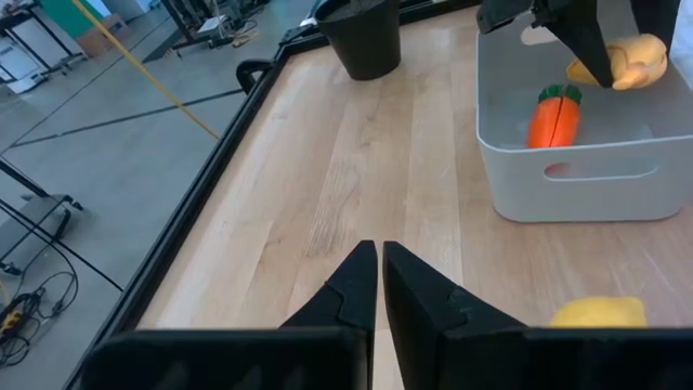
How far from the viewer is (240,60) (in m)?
3.296

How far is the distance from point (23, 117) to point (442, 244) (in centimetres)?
573.6

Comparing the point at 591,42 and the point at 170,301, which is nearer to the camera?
the point at 591,42

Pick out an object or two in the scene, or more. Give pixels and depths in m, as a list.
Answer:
- carrot (554, 115): 0.283 m
- tupperware (573, 172): 0.226 m

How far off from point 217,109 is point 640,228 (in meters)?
2.869

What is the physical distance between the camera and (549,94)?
0.302 metres

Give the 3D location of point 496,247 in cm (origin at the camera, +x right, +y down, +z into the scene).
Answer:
(11.1, 3.7, 26.5)

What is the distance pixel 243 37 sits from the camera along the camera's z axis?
3732mm

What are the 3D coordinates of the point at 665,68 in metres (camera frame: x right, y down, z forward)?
(0.222, -0.091, 0.244)

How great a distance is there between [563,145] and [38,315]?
2395 mm

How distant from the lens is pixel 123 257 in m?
1.859

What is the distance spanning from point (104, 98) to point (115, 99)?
0.311 metres

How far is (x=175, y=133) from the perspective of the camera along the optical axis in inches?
106.07

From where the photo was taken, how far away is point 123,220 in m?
2.111

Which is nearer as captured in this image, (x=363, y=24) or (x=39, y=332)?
(x=363, y=24)

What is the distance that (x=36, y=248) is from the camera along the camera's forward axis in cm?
223.5

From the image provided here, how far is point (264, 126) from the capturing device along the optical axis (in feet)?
1.708

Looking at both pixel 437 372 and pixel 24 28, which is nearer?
pixel 437 372
